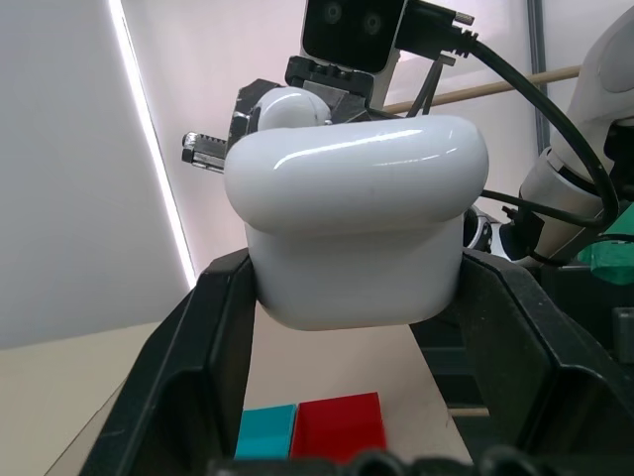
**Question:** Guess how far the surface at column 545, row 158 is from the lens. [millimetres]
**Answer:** 300 mm

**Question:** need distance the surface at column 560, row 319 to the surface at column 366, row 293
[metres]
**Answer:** 0.040 m

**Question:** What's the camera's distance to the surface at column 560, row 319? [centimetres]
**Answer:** 6.5 cm

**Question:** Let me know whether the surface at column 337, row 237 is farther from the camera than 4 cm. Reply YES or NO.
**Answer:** YES

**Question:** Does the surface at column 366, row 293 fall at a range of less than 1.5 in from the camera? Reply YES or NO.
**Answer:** NO

